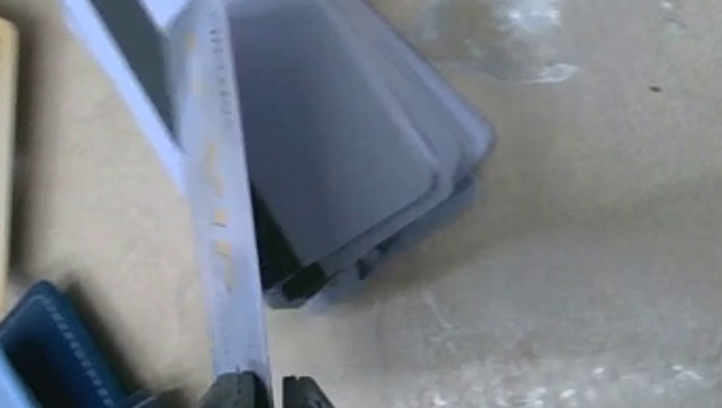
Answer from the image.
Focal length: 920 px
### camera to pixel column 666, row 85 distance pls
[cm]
15.3 centimeters

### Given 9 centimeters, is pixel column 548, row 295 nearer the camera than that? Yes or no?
No

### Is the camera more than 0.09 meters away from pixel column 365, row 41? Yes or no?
Yes

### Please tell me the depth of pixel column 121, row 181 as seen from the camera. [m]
0.224 meters

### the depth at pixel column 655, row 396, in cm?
16.8 centimeters

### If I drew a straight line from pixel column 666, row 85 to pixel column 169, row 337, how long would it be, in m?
0.136 meters

